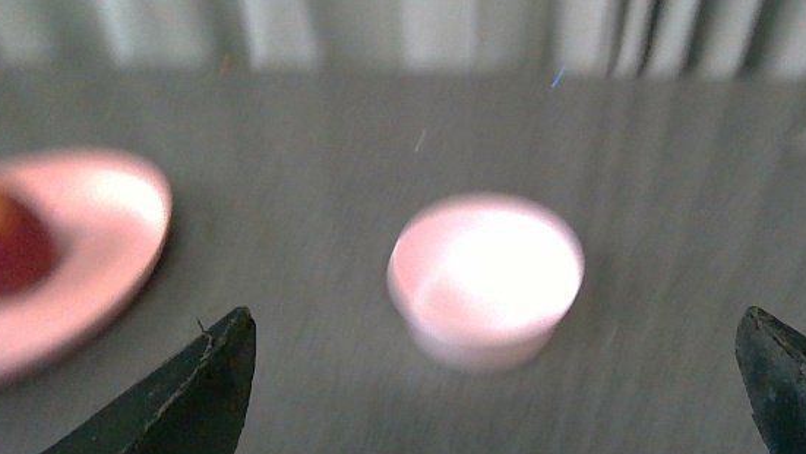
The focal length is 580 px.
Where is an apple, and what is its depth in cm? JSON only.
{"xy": [9, 246], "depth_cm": 37.6}
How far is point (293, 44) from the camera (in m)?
0.710
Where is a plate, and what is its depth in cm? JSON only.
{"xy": [82, 259], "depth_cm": 42.4}
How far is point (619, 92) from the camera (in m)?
0.662
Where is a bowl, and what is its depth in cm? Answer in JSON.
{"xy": [484, 276], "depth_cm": 42.1}
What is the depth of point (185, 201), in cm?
48.8
